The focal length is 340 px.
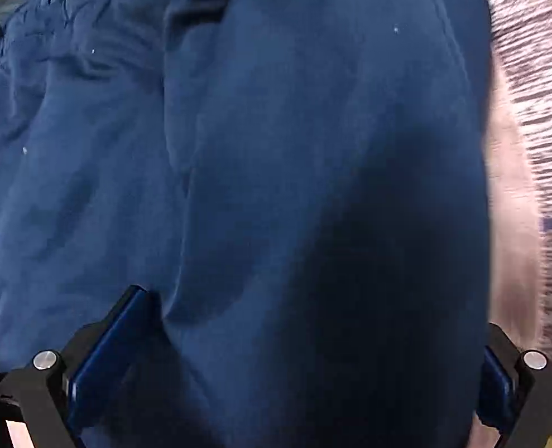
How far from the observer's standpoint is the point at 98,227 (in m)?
0.14

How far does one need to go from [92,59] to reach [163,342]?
15.8 cm

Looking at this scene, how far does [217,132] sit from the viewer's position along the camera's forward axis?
0.358ft

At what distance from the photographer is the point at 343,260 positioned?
0.09 meters

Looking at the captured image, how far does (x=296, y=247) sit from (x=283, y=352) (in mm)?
31

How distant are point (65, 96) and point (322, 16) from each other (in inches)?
6.08

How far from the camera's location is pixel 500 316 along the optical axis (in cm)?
9.4

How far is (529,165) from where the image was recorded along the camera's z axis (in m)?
0.09

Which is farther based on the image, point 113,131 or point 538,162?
point 113,131

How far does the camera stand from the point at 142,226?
0.436ft

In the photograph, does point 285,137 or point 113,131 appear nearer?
point 285,137

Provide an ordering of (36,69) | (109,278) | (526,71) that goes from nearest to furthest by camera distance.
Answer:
(526,71)
(109,278)
(36,69)

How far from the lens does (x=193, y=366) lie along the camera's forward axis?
0.11 meters

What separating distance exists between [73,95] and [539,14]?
228 mm

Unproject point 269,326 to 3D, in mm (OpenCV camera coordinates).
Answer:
(-2, 30, 97)

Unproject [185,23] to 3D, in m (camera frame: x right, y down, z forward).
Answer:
(-0.041, -0.086, 0.127)

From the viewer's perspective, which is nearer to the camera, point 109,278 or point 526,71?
point 526,71

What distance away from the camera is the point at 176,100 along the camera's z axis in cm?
12.5

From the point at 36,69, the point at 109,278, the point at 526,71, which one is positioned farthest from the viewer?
the point at 36,69

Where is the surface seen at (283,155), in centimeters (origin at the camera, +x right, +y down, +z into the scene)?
(0.2, -2.0, 10.1)

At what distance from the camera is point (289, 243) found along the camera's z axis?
98 millimetres

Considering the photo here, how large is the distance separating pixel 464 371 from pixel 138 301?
101 millimetres

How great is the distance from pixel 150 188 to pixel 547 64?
0.16 metres
